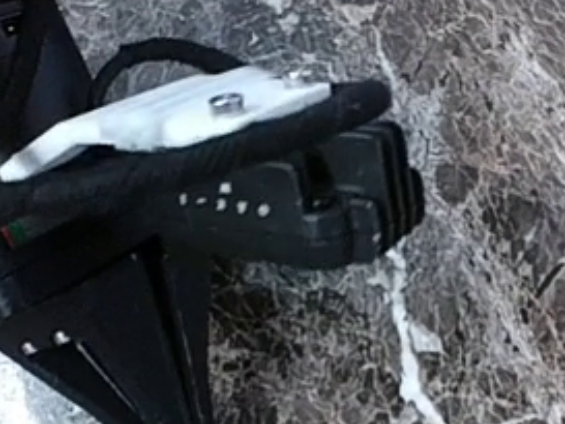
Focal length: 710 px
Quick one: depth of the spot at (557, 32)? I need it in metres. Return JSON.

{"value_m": 0.272}

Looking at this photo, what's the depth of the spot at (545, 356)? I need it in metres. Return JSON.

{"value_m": 0.224}

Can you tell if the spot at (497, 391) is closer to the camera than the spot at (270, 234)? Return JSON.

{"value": false}

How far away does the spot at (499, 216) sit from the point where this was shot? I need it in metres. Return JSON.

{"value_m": 0.245}

